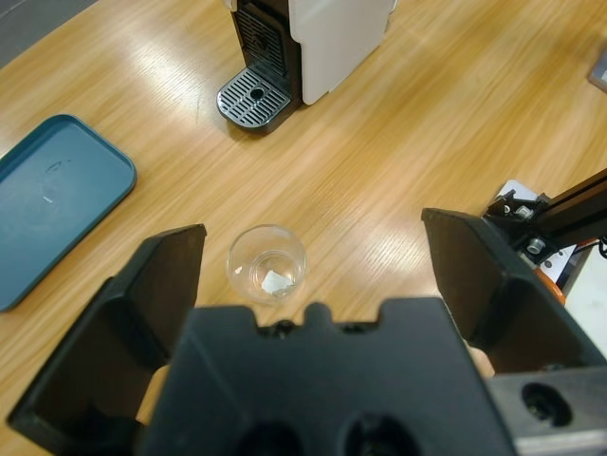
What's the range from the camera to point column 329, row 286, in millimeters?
About 332 mm from the camera.
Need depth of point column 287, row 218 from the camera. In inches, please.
It's roughly 14.0 in from the lens.
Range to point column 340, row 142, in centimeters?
38.8 cm or so.
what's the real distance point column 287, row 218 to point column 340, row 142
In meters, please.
Roughly 0.132 m.
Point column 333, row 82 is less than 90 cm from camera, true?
yes
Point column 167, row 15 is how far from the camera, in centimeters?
44.6 cm from the camera.
